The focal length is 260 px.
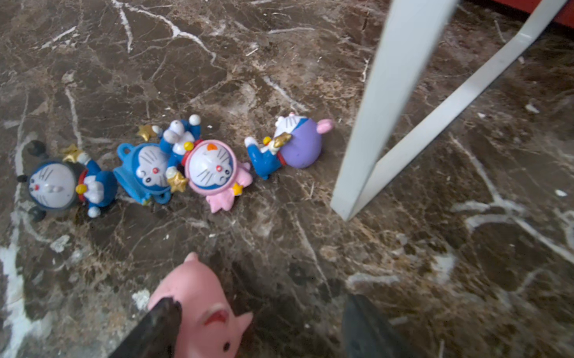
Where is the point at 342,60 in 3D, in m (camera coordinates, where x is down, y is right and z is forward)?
(-0.088, 0.043, 0.206)

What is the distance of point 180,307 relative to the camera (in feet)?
0.318

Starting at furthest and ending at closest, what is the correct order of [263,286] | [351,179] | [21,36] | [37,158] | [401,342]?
[21,36], [37,158], [263,286], [351,179], [401,342]

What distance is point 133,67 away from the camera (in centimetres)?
21.1

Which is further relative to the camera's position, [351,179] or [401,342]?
[351,179]

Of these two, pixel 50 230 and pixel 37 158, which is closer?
pixel 50 230

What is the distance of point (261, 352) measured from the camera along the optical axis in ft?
0.392

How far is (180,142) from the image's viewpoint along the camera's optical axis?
0.443ft

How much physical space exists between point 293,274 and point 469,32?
0.739 feet

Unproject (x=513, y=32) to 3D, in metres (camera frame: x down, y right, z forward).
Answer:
(-0.107, 0.175, 0.214)

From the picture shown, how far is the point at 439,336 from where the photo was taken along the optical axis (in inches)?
4.84

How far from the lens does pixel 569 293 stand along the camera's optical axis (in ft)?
0.428

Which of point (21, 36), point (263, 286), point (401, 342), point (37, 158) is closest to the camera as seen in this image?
point (401, 342)

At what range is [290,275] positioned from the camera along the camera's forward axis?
0.134m

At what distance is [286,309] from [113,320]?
0.277ft

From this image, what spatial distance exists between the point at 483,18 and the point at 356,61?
0.378 ft

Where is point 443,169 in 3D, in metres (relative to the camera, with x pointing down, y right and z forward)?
(-0.006, 0.089, 0.160)

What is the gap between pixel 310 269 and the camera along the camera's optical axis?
13.5 centimetres

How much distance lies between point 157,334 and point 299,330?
67 millimetres

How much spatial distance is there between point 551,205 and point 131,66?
0.299 metres

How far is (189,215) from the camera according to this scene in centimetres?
14.9

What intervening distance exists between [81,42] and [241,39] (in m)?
0.164

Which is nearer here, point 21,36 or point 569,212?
point 569,212
